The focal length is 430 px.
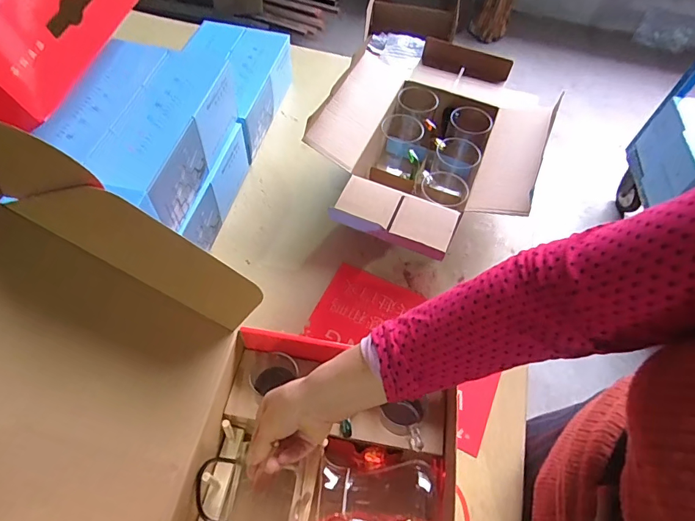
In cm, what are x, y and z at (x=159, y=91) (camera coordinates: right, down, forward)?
(-27.2, -24.6, 62.9)

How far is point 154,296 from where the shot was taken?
48.4 centimetres

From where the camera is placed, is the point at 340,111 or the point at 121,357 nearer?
the point at 121,357

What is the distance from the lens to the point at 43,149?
34.7 centimetres

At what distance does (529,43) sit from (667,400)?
2.734m

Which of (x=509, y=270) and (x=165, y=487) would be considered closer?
(x=509, y=270)

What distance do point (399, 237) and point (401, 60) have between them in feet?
4.543

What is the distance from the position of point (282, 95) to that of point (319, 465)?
0.745m

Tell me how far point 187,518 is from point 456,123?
76.9 centimetres

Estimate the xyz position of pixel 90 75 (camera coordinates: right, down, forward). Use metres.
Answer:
(-0.380, -0.274, 0.641)

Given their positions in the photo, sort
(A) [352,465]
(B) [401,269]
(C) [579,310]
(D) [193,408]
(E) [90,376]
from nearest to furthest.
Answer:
(C) [579,310] < (E) [90,376] < (D) [193,408] < (A) [352,465] < (B) [401,269]

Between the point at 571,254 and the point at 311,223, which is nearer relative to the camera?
the point at 571,254

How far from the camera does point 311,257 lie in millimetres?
745

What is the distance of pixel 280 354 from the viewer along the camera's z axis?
568 millimetres

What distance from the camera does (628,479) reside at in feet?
0.900

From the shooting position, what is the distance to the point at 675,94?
4.783ft

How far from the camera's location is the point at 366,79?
2.671ft

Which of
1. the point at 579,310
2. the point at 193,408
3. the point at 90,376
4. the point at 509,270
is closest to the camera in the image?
the point at 579,310

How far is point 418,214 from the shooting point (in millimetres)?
681

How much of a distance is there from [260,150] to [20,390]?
2.004 ft

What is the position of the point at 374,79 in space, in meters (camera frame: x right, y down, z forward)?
(0.052, -0.350, 0.835)

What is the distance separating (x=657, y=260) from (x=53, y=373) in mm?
486

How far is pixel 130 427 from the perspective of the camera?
433mm
